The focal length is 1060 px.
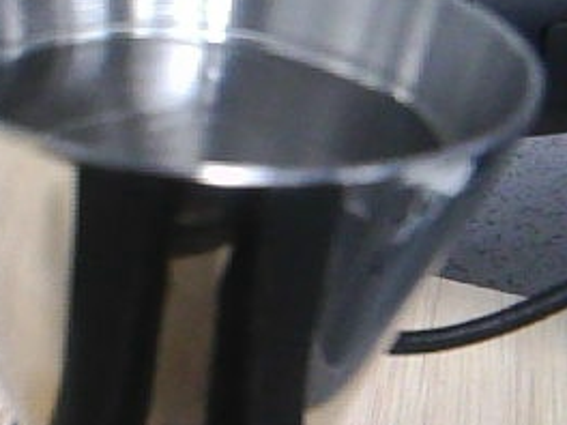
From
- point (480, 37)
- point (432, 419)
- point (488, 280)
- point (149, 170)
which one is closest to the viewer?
point (149, 170)

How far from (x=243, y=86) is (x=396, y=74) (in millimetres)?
15

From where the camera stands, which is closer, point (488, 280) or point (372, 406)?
point (372, 406)

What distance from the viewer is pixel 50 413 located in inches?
2.95

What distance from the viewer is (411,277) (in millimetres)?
73

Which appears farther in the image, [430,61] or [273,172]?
[430,61]

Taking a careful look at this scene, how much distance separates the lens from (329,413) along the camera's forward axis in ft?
0.263

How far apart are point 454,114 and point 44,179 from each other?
0.046m

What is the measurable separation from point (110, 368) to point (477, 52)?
0.045 metres

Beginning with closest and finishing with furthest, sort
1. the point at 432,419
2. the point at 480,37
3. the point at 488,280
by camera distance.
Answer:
the point at 480,37, the point at 432,419, the point at 488,280

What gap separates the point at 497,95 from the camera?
9.0cm

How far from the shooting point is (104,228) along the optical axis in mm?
61

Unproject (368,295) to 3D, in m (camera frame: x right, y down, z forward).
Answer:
(0.005, 0.005, 0.070)

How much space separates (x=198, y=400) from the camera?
0.070 meters

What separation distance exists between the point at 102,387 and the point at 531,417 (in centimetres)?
18.3

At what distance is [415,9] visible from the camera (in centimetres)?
10.1

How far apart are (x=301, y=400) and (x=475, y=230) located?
264mm

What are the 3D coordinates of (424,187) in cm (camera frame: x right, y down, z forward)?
(0.8, -0.1, 6.4)

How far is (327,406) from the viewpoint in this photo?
7.9cm

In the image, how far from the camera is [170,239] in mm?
60

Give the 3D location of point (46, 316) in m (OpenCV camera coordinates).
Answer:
(-0.015, 0.007, 0.068)

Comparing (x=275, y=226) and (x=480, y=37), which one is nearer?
(x=275, y=226)
